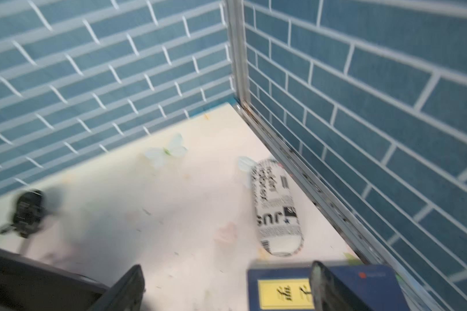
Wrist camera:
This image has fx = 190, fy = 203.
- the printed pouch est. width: 6.2 cm.
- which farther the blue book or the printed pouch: The printed pouch.
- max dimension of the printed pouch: 16.2 cm.
